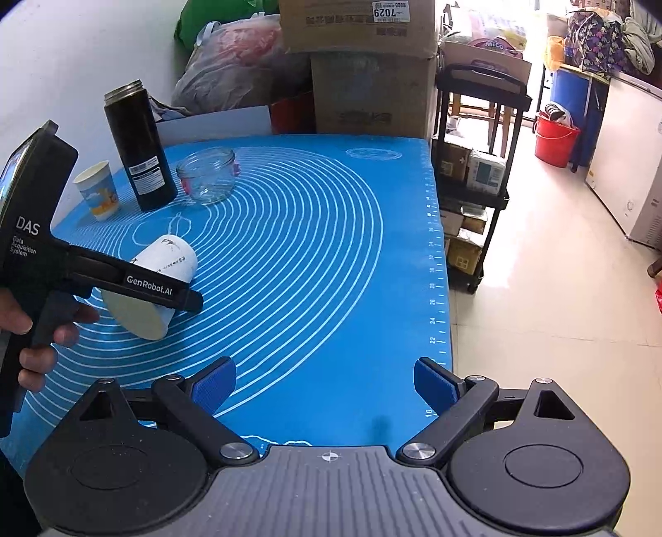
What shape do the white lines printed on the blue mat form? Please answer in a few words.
Concentric circles
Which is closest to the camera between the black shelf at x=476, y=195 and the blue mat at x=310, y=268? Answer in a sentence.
It looks like the blue mat is nearer.
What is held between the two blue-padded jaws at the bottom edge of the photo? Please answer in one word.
Nothing
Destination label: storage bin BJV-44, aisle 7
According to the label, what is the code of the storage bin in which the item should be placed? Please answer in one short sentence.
The item should be placed in storage bin BJV-44.
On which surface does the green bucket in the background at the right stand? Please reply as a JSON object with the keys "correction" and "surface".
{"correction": "The bucket is red, not green.", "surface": "floor"}
